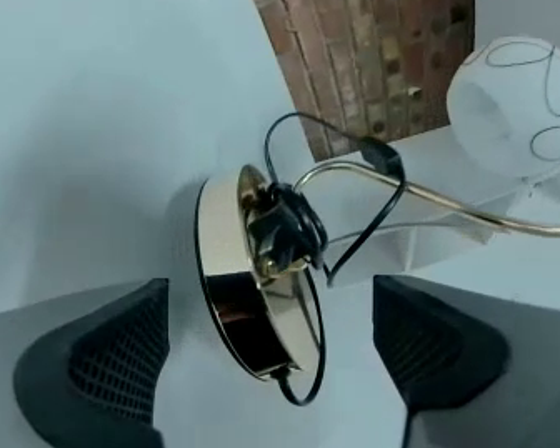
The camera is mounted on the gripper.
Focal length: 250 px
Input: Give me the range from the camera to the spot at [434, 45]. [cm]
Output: Approximately 43.2 cm.
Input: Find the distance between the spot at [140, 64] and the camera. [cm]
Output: About 17.7 cm from the camera.
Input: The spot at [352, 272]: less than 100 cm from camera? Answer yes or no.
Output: yes
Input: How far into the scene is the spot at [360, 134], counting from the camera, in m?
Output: It's 0.654 m away.
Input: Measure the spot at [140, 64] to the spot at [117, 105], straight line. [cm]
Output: ~5.9 cm
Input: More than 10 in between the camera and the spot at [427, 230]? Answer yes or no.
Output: yes
